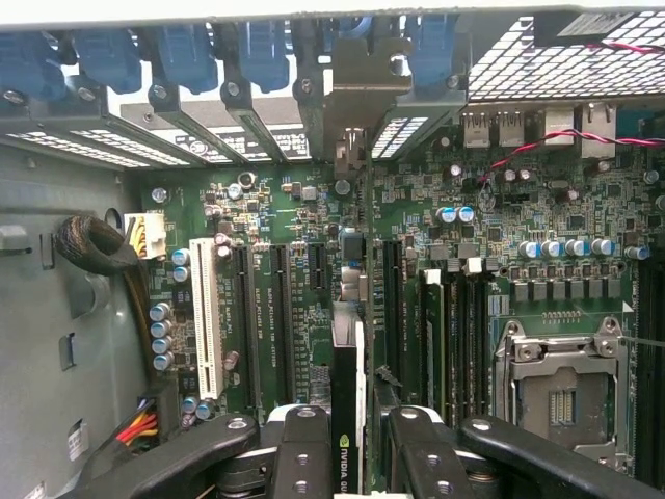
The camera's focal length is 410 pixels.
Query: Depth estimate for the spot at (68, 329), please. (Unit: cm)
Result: 17.0 cm
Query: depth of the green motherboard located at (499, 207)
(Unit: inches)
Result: 8.8 in
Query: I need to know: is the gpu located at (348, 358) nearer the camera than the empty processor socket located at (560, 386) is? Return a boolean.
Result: true
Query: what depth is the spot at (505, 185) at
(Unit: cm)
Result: 22.1 cm
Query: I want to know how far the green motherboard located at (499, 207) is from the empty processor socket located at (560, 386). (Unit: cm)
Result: 10.8 cm
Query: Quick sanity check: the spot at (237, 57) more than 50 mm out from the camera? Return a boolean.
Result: true
